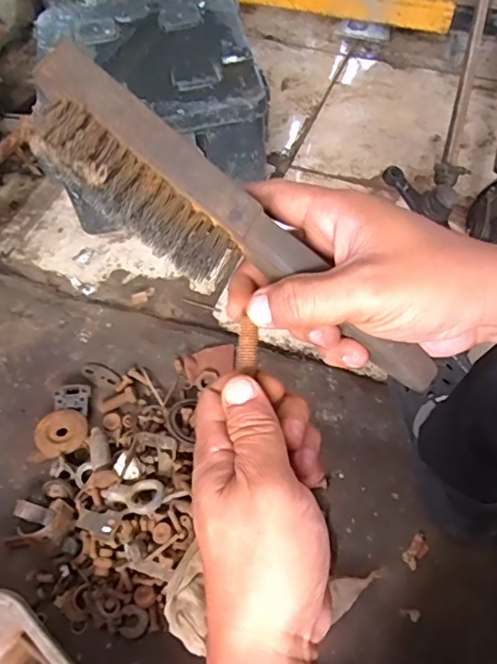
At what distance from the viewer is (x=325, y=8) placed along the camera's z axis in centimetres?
108.1

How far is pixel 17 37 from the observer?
3.975ft

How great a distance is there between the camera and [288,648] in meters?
0.203

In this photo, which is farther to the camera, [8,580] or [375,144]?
[375,144]

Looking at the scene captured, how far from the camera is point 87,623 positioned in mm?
627

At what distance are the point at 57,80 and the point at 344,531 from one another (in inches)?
23.86

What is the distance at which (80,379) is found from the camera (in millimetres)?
792

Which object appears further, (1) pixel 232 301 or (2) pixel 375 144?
(2) pixel 375 144

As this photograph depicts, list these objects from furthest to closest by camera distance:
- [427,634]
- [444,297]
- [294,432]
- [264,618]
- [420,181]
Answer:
[420,181] → [427,634] → [294,432] → [444,297] → [264,618]

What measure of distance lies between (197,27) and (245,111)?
221 mm

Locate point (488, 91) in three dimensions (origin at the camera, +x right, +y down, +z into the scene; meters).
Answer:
(0.505, -0.505, 1.097)

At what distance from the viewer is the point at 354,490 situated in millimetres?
694

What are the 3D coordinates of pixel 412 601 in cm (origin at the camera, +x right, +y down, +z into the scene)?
(19.5, 32.1, 62.3)

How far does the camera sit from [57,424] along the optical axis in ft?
2.401

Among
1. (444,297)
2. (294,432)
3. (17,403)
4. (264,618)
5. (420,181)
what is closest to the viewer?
(264,618)

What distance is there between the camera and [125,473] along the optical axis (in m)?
0.691

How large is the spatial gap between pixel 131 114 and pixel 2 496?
25.05 inches

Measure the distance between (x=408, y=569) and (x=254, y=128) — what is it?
0.670 metres

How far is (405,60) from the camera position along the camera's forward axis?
3.861 feet

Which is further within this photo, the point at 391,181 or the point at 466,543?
the point at 391,181

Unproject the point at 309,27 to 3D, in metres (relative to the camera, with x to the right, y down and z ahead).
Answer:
(0.142, -0.712, 1.221)

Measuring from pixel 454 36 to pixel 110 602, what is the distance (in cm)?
117.2
